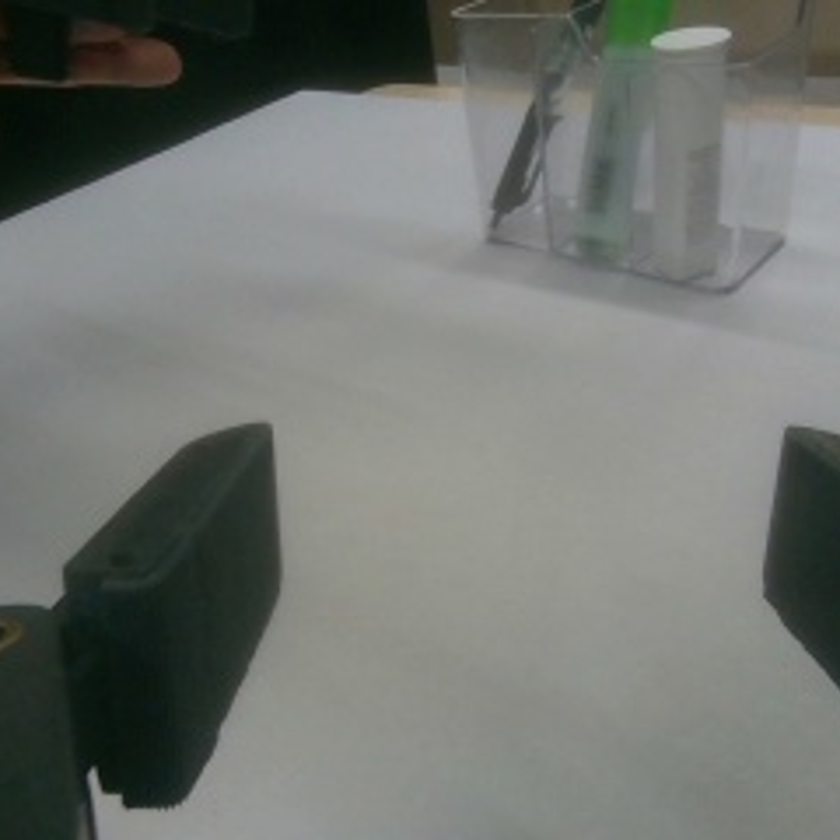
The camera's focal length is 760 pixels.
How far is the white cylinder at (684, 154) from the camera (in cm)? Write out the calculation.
Real span ≈ 2.3 cm
Edge pixels: (656, 154), (719, 154)
Apparent span = 719 - 656 = 63 px
Depth = focal length * real span / apparent span = 760 * 2.3 / 63 = 27.7 cm
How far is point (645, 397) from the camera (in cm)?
25.8
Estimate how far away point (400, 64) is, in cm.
140.7
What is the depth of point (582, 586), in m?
0.199
